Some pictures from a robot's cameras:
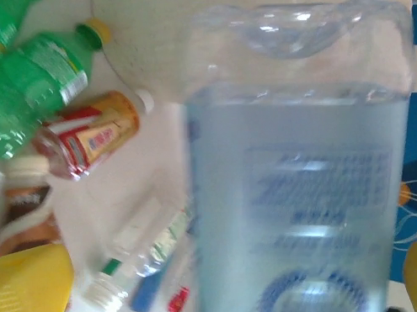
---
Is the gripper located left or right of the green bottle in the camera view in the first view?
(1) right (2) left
1
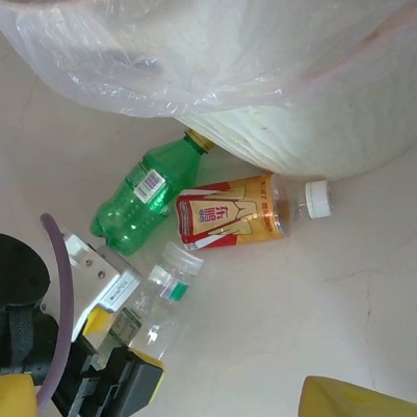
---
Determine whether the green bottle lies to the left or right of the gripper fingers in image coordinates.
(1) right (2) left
2
